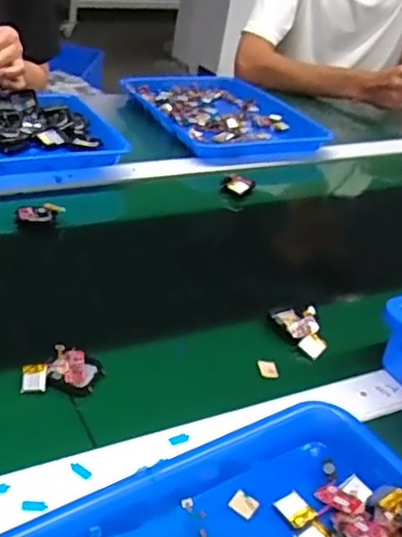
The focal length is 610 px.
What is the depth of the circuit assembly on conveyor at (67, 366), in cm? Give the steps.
Opposite edges: (21, 368), (103, 373)
Actual span ≈ 6.6 cm
Apparent span = √((103 - 21)² + (373 - 368)²) = 82 px
Distance = focal length · actual span / apparent span = 610 · 6.6 / 82 = 49.1 cm
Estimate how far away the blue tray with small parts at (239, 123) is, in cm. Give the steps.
Opposite edges: (121, 81), (331, 138)
Actual span ≈ 36.4 cm
Apparent span = √((331 - 121)² + (138 - 81)²) = 218 px
Distance = focal length · actual span / apparent span = 610 · 36.4 / 218 = 101.9 cm
